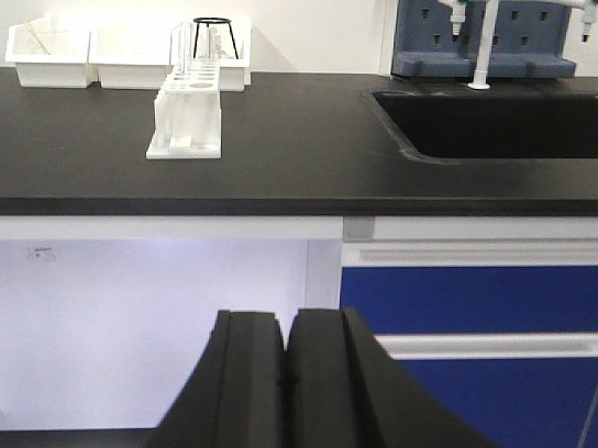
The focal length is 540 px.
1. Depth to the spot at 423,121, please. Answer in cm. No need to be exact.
113 cm
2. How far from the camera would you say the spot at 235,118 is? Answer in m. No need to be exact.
0.91 m
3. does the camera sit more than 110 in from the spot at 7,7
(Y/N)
N
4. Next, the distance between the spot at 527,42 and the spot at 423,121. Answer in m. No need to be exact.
0.36 m
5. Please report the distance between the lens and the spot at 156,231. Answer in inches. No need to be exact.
25 in
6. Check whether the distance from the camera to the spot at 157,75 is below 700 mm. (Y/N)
N
